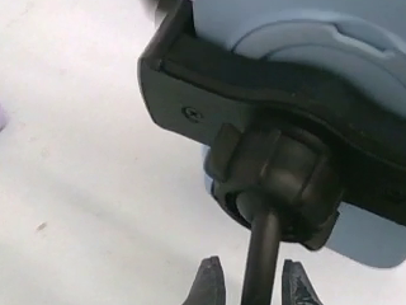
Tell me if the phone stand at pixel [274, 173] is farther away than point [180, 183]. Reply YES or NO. NO.
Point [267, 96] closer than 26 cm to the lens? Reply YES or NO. YES.
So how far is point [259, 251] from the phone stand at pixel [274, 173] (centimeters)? 1.9
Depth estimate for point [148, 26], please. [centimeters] 44.2
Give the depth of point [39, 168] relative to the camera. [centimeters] 35.7
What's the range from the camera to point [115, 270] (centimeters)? 31.0
